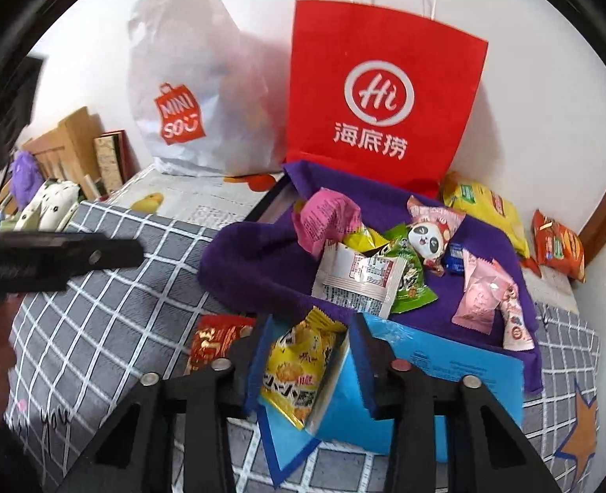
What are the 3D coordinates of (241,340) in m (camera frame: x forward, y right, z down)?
(0.093, -0.026, 0.038)

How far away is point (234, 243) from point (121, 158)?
2.156 ft

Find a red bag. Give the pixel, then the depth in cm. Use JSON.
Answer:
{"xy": [385, 99], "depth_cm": 24.0}

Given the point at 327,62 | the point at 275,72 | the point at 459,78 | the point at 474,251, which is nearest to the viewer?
the point at 459,78

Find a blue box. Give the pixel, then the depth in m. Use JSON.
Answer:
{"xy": [360, 425], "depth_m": 0.101}

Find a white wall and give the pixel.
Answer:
(542,106)

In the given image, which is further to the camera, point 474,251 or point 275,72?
point 275,72

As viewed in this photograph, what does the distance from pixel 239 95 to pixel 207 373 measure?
317 millimetres

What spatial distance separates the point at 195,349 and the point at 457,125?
35.3 cm

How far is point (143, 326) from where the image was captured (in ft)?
0.60

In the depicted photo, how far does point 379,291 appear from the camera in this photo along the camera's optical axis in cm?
19.2

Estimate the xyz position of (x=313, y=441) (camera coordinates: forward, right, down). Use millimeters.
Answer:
(134, 6, 140)

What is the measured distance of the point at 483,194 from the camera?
31.1cm

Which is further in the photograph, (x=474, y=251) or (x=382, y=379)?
(x=474, y=251)

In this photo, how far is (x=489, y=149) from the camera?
0.30 metres

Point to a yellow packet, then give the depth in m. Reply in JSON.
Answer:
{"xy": [299, 375], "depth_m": 0.136}

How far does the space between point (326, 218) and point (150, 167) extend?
39.4 cm

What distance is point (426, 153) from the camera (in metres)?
0.27

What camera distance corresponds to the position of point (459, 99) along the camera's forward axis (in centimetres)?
20.0

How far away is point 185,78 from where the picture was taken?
0.758 ft

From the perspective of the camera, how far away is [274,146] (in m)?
0.35

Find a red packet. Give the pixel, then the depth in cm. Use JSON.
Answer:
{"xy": [215, 339], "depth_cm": 16.0}

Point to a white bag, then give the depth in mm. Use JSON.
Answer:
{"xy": [199, 106], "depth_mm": 265}
